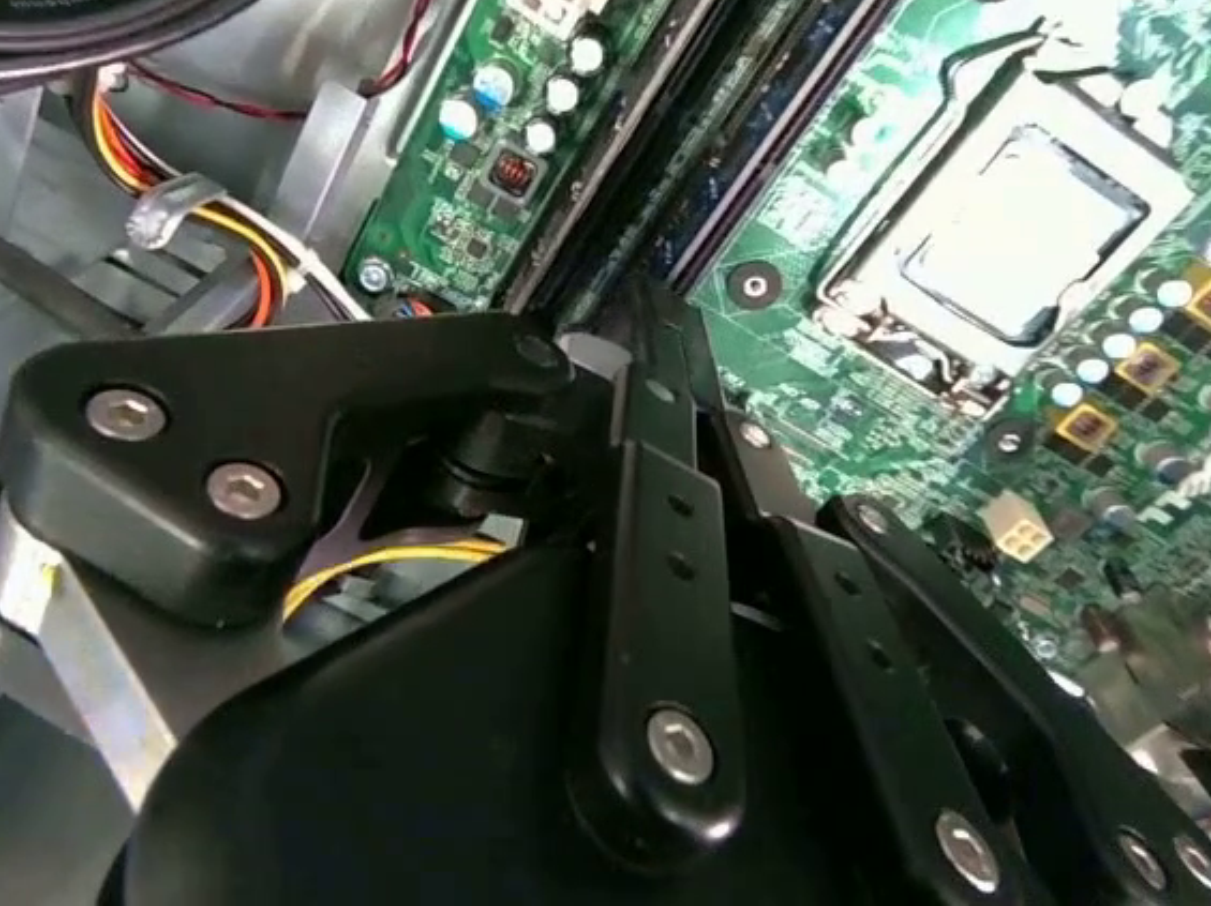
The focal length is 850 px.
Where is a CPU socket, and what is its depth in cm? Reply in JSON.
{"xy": [1027, 198], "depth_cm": 17.0}
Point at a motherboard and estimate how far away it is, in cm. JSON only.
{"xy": [989, 296], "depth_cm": 18.1}
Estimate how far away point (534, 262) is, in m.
0.172
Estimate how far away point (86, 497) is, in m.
0.069
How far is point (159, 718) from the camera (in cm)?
6.4
